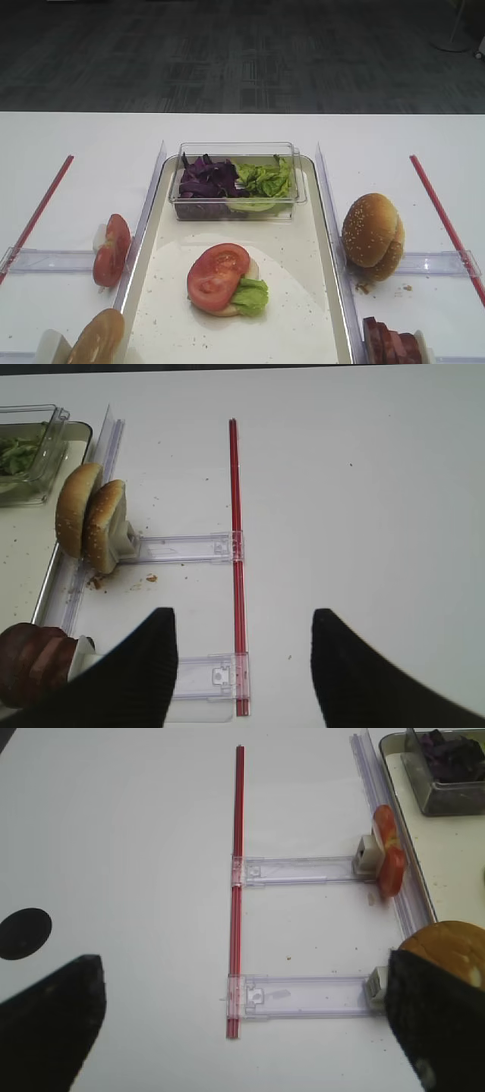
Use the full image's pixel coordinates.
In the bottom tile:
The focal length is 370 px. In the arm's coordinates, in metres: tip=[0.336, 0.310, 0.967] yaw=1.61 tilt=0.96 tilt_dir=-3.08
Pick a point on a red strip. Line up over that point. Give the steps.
Red strip: pixel (235, 925)
Spot straight below the gripper: (251, 1075)
Error right in the picture ~ -0.013 m
Error up in the picture ~ 0.137 m
Picture right, in the arm's axes = (cos(yaw), sin(yaw)) = (cos(1.61), sin(1.61)) = (-0.039, 0.999)
Picture up, in the arm's axes = (-sin(yaw), cos(yaw)) = (-0.999, -0.039)
Move = error right * picture right + error up * picture up = -0.013 * (-0.039, 0.999) + 0.137 * (-0.999, -0.039) = (-0.136, -0.018) m
Target = tip + move = (0.336, 0.310) + (-0.136, -0.018) = (0.200, 0.292) m
Distance to move = sqrt((-0.136)**2 + (-0.018)**2) = 0.137 m
Lined up before the move (within 0.02 m)? 0.137 >= 0.02, so no
